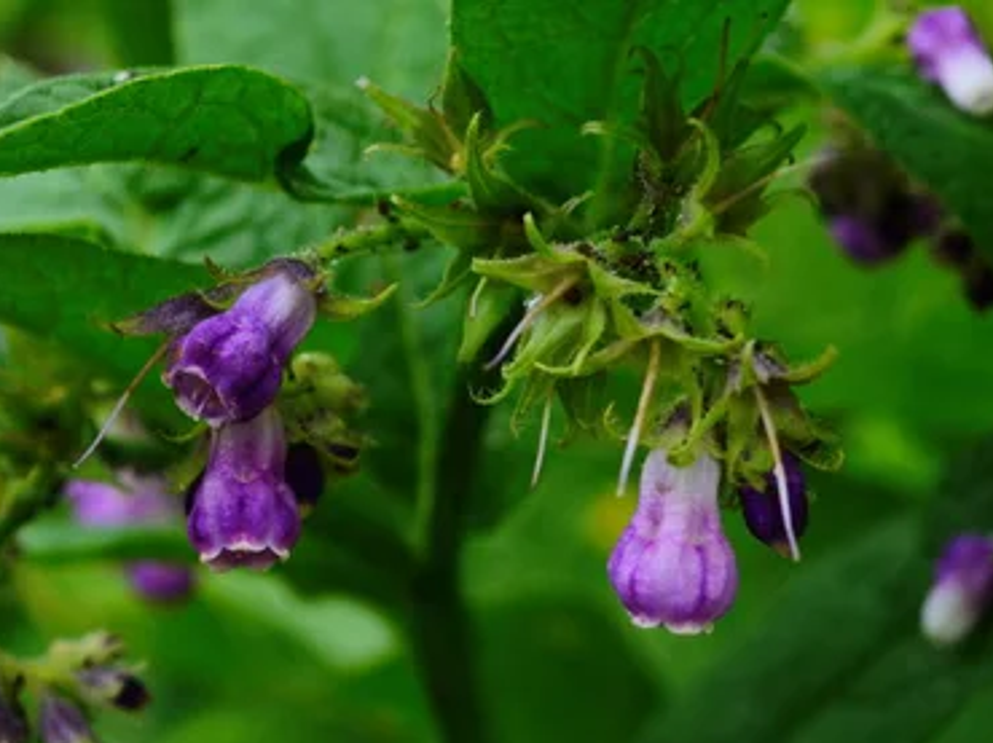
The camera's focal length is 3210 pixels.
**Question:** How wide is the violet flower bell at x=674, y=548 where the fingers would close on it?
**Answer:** 8 mm

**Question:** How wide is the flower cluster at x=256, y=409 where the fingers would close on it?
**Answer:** 13 mm

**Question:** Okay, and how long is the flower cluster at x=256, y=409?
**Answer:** 21 mm

